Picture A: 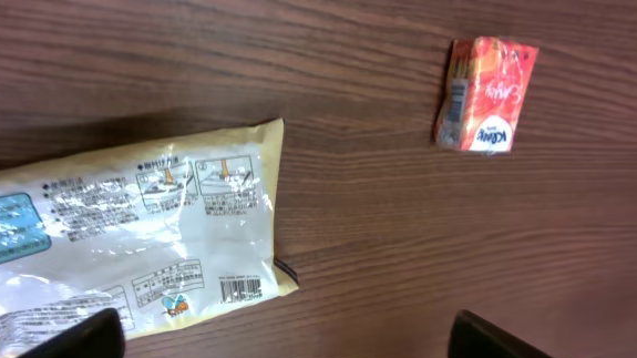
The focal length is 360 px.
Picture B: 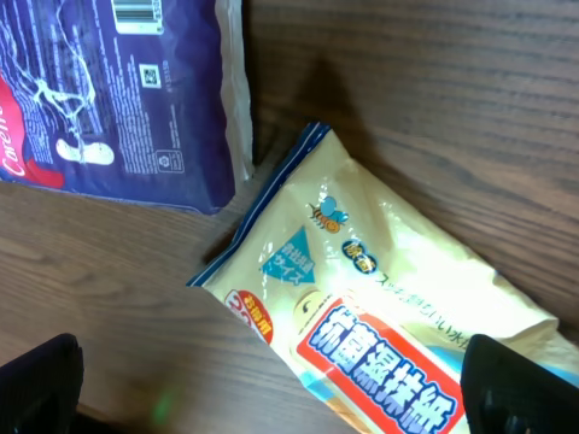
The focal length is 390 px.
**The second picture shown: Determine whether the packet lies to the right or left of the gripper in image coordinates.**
left

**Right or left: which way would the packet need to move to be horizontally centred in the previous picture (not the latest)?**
left

